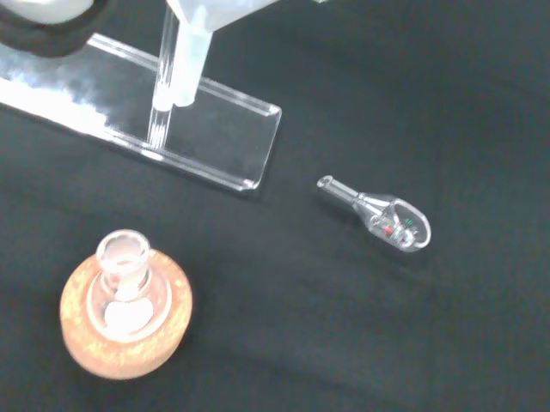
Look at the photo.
(1) Which of the point at (110, 396) and the stand at (163, 76) is at the greater distance from the camera?
Solution: the stand at (163, 76)
(2) Of the two, the point at (296, 218) and the point at (33, 390), which one is farther back?
Solution: the point at (296, 218)
(3) Which one is deeper in the image, the point at (269, 194) or the point at (503, 61)?
Solution: the point at (503, 61)
(4) depth from camera for the point at (72, 119)
Measure in centimetres. No need to be exact. Say it as you would aloud.
Solution: forty-two centimetres
(5) Give the depth of the scoop at (382, 220) relative to the camera. Measure in centimetres. No need to be exact. Say it as you would aloud.
Solution: forty-five centimetres
(6) What distance separates the point at (183, 384) from the camera? Measure in centimetres. No need to be exact. Say it as you would aloud.
Solution: thirty-four centimetres
(7) The stand at (163, 76) and the scoop at (382, 220): distance? Measure in centimetres. No need to be exact. Say it as you would aloud.
Solution: twenty-two centimetres
